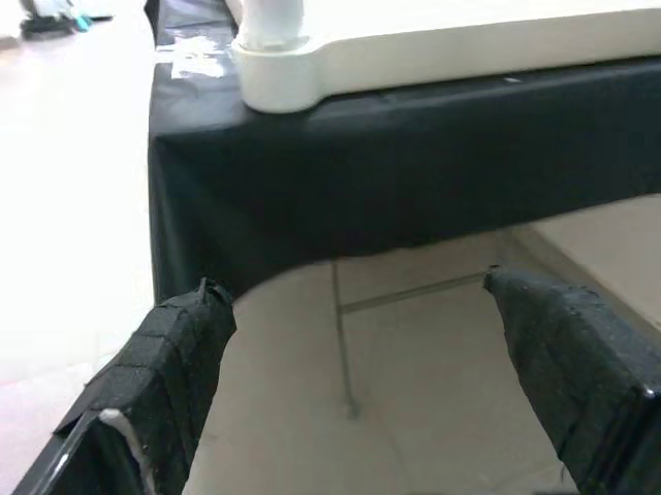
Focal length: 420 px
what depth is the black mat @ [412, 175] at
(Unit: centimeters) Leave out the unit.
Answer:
32
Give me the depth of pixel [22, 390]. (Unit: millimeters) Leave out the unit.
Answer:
932
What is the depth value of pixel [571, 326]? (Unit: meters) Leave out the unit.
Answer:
0.07
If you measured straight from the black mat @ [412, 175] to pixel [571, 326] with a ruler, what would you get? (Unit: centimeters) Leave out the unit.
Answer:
25
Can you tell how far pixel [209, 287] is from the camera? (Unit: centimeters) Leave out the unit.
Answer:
10
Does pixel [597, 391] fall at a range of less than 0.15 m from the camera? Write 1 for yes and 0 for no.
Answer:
1
